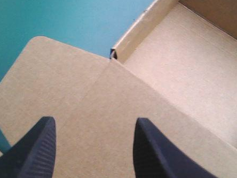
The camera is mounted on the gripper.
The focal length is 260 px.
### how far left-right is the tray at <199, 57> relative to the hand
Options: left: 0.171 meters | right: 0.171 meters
right: 0.171 meters

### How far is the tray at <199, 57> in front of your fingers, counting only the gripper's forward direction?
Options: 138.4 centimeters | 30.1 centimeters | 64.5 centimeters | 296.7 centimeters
30.1 centimeters

